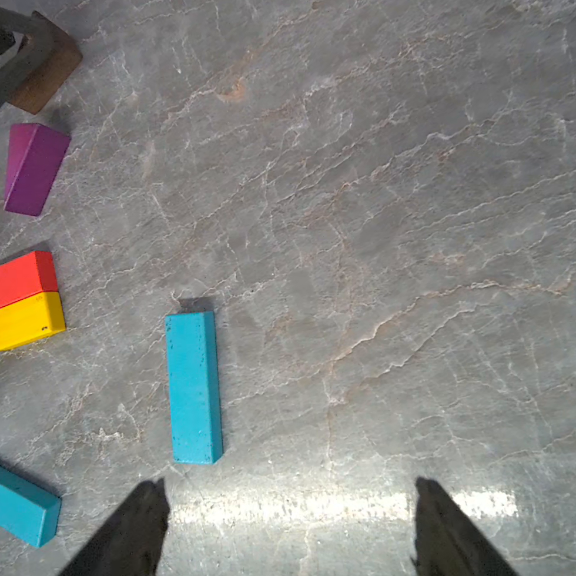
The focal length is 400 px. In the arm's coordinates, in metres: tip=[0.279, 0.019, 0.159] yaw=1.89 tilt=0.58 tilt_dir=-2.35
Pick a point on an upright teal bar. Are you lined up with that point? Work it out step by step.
Upright teal bar: at (193, 388)
Spot straight below the gripper: (353, 386)
Gap right in the image ≈ -0.099 m
Gap up in the image ≈ -0.004 m
Image right, in the arm's axes = (cos(yaw), sin(yaw)) = (cos(1.89), sin(1.89)) = (-0.314, 0.949)
Image up, in the arm's axes = (-sin(yaw), cos(yaw)) = (-0.949, -0.314)
Move = gap right * image right + gap up * image up = -0.099 * (-0.314, 0.949) + (-0.004) * (-0.949, -0.314) = (0.035, -0.093) m
New position = tip + move = (0.279, 0.019) + (0.035, -0.093) = (0.314, -0.074) m
Length of the move = sqrt(0.035^2 + (-0.093)^2) = 0.099 m
Lined up (within 0.02 m)? 0.099 >= 0.02, so no
